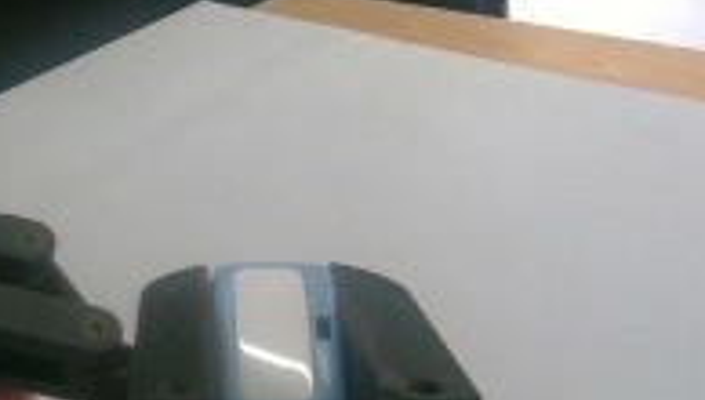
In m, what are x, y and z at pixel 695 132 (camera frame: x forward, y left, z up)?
(0.382, -0.145, 0.027)

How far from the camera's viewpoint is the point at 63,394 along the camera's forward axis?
0.14 meters

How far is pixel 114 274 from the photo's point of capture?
32.6cm

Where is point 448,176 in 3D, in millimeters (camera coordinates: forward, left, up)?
(370, -41, 10)

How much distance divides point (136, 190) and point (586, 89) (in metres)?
0.23

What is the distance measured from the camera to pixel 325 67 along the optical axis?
0.48 metres

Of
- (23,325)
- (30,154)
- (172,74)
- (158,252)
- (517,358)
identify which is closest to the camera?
(23,325)

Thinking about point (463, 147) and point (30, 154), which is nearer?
point (463, 147)

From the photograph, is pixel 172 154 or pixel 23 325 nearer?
pixel 23 325

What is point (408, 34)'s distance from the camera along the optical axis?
0.56 meters

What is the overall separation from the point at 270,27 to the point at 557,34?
181 millimetres

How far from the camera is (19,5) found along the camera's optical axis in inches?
44.78

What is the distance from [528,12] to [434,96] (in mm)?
1452

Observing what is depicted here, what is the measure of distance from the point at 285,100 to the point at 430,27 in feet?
0.52

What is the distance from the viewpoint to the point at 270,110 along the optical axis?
44.2cm

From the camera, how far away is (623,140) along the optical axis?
38.2cm

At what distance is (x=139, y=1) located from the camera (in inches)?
50.22

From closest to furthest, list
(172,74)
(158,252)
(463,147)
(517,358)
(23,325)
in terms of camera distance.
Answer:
(23,325) < (517,358) < (158,252) < (463,147) < (172,74)

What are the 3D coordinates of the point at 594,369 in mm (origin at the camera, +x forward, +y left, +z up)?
(264, -75, -54)

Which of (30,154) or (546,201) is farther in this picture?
(30,154)

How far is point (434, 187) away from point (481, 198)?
0.072ft

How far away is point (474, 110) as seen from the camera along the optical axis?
0.42m

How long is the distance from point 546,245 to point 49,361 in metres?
0.23
